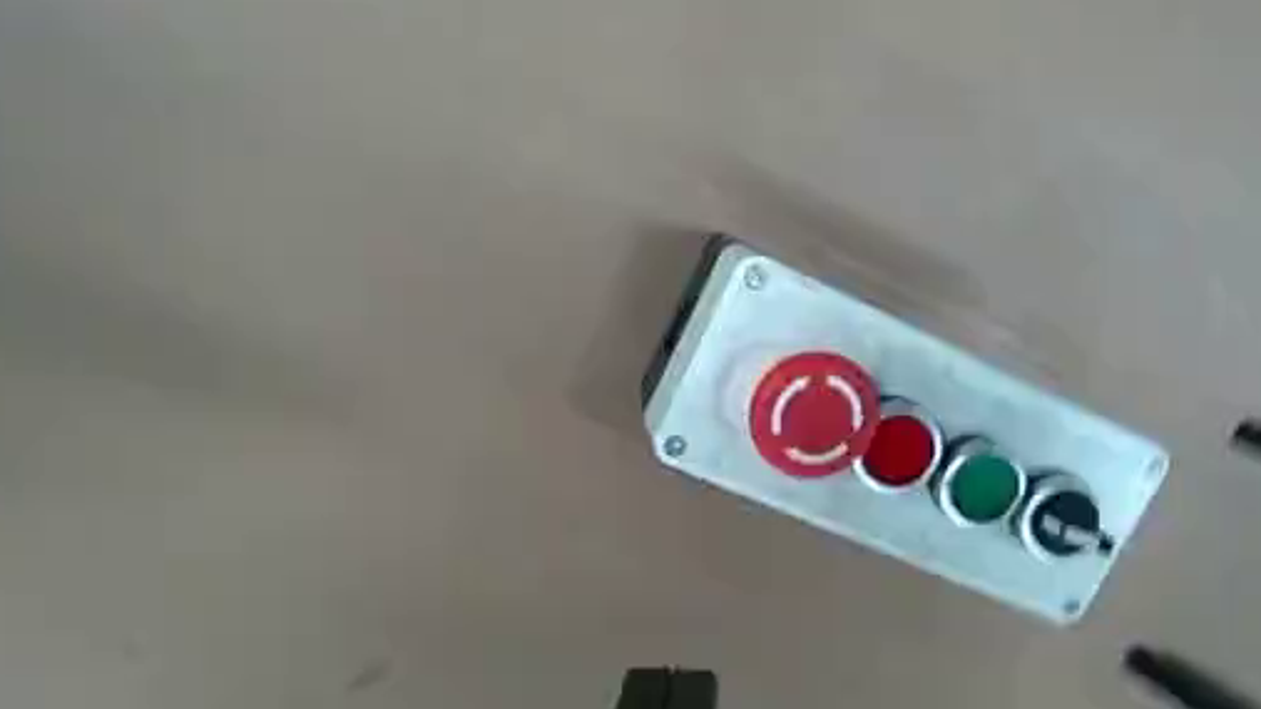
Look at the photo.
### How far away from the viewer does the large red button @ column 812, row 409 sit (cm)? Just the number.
28.4

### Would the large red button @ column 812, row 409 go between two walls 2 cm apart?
No

